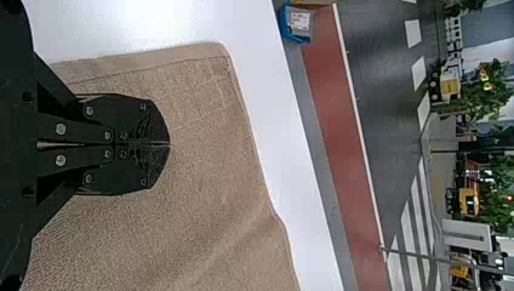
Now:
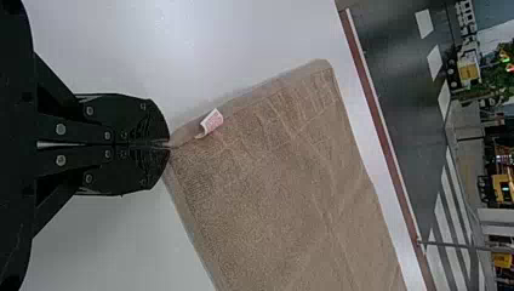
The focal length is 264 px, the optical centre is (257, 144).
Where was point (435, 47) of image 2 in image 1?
[421, 58]
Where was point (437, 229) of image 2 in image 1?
[401, 238]
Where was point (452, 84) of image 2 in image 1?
[433, 96]
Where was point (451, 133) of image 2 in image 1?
[426, 144]
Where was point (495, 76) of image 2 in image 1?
[473, 94]
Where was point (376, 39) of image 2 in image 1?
[361, 41]
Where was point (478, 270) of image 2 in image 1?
[436, 280]
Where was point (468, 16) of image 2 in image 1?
[456, 32]
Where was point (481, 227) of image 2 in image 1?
[444, 237]
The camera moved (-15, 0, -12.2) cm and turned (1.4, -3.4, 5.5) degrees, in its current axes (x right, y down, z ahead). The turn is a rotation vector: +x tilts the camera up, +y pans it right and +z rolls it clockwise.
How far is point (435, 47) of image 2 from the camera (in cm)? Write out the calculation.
In image 1: (421, 58)
Lens distortion: small
Corrected for the turn = (421, 58) rotated by (-1.4, 3.4, -5.5) degrees = (433, 45)
Shift in x = 433 - 435 = -2 px, too small to triangulate
Depth ≈ 667.0 cm
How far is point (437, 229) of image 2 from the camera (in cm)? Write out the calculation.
In image 1: (401, 238)
Lens distortion: small
Corrected for the turn = (401, 238) rotated by (-1.4, 3.4, -5.5) degrees = (433, 233)
Shift in x = 433 - 437 = -4 px, too small to triangulate
Depth ≈ 394.2 cm
